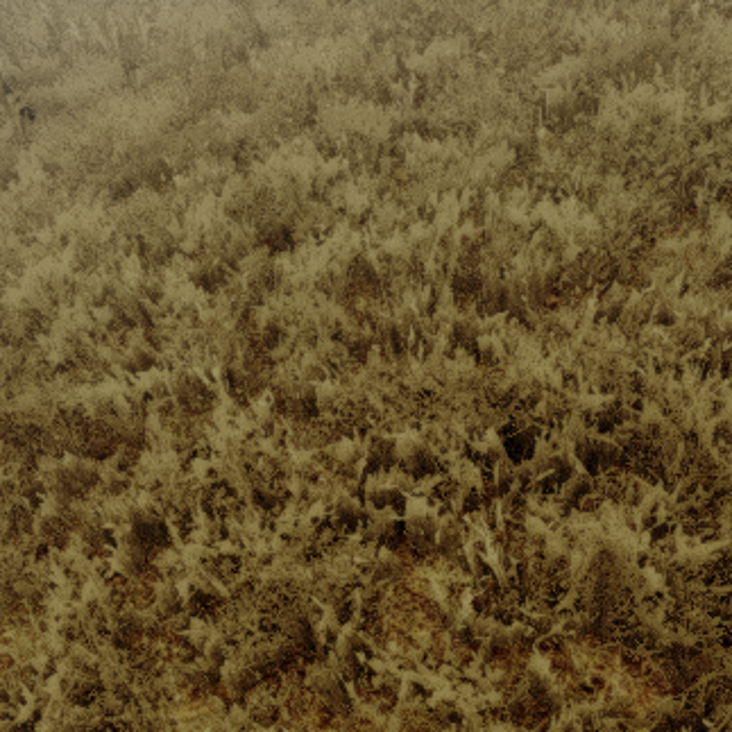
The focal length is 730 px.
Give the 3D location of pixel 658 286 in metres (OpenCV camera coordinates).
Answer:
(1.43, -0.37, 4.08)

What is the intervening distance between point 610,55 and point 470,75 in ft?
3.10

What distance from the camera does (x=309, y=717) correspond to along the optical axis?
284cm

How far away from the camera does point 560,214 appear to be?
4680 mm

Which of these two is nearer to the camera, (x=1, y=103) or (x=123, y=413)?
(x=123, y=413)

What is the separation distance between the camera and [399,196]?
209 inches

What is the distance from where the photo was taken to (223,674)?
2.84m

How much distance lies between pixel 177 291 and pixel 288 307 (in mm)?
927

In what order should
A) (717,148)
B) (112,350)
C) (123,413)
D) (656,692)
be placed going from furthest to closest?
1. (717,148)
2. (112,350)
3. (123,413)
4. (656,692)

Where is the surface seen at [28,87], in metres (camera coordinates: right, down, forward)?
(-3.77, -3.08, 7.87)

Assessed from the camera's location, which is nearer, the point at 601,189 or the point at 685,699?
the point at 685,699

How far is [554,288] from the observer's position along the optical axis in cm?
475

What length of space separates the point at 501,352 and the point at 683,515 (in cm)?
103

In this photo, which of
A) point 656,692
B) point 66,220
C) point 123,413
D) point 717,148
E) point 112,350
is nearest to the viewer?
point 656,692

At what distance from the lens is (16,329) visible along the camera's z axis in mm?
4564

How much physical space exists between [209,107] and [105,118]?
0.99m

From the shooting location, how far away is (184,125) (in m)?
6.31

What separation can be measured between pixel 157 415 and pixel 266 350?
982 millimetres

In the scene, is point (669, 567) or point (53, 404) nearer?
point (669, 567)

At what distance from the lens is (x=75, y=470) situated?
3.86 meters

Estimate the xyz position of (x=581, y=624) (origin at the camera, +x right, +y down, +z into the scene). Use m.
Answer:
(0.84, 1.05, 3.02)

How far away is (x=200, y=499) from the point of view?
353 cm

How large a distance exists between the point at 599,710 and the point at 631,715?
9.4 inches
